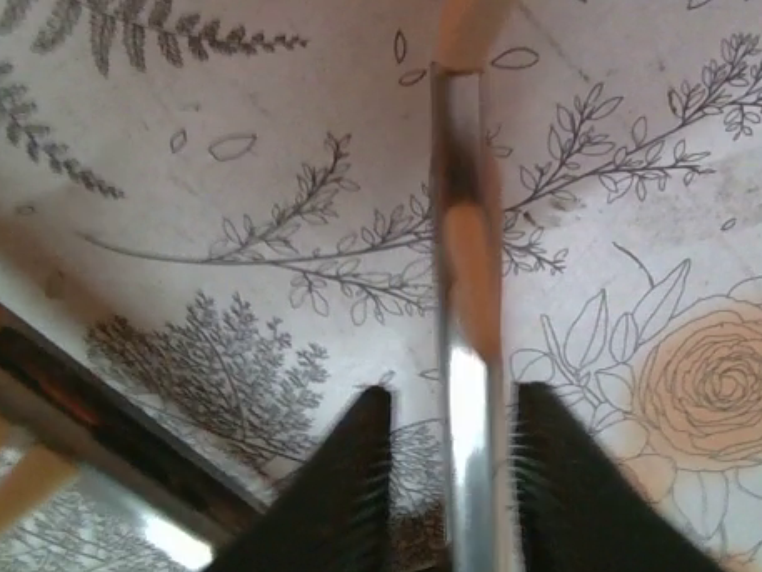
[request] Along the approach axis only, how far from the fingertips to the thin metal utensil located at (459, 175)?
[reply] roughly 1.3in
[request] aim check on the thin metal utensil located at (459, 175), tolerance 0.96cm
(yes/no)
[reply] no
